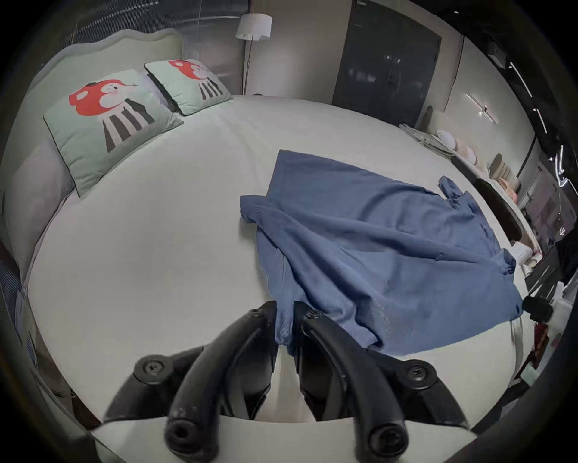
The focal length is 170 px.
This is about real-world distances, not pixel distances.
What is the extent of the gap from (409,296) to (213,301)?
0.676ft

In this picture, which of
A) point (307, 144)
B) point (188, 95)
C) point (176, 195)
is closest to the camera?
point (176, 195)

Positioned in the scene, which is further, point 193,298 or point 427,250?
point 427,250

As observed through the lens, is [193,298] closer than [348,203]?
Yes

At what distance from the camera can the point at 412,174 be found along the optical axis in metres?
0.37

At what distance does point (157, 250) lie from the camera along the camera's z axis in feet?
0.52

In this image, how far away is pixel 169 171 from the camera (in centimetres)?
25.6

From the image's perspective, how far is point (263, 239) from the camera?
7.08 inches

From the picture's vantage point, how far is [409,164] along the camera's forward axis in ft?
1.38

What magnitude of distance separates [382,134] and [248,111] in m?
0.57

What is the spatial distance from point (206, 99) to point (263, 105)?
28.1 centimetres

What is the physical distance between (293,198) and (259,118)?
0.43 meters

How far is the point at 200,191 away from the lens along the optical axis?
0.743 ft

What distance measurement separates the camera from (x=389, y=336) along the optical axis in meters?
0.13

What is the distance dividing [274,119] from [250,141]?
0.23 metres

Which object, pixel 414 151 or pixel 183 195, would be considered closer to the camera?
pixel 183 195

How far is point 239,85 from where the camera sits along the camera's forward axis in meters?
1.70

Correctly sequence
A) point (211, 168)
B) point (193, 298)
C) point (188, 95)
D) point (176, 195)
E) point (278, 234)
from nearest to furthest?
point (193, 298) < point (278, 234) < point (176, 195) < point (211, 168) < point (188, 95)

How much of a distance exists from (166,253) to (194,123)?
20.63 inches

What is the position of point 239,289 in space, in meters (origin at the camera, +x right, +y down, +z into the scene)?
(-0.046, 0.054, 0.149)

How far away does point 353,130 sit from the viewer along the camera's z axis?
537 millimetres

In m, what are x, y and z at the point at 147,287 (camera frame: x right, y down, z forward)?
(-0.148, 0.058, 0.132)

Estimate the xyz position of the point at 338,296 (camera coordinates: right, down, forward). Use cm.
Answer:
(4.6, 6.1, 15.0)
